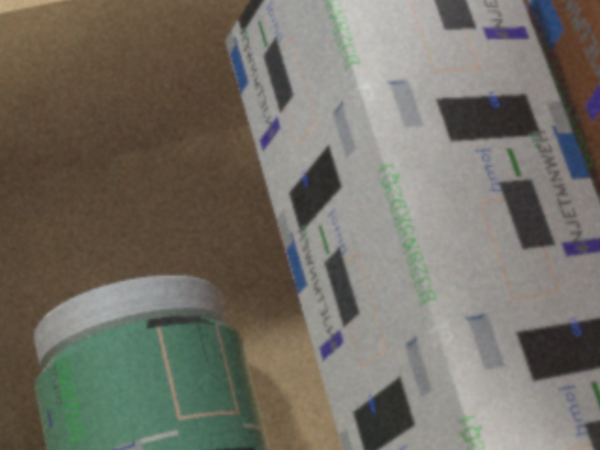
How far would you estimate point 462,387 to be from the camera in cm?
32.0

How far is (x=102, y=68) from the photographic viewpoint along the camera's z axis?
1.515ft

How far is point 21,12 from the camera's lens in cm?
41.8

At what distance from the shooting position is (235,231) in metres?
0.51

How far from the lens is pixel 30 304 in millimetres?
502

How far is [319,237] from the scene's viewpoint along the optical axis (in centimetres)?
37.8
